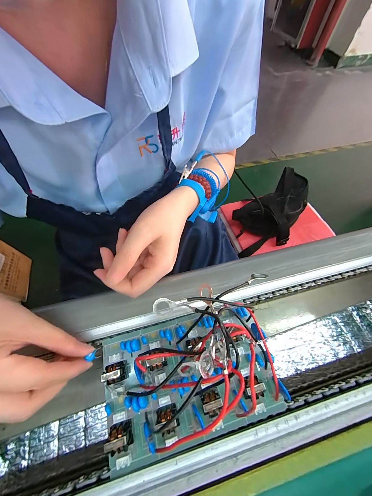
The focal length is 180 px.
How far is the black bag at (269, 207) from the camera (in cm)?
54.3
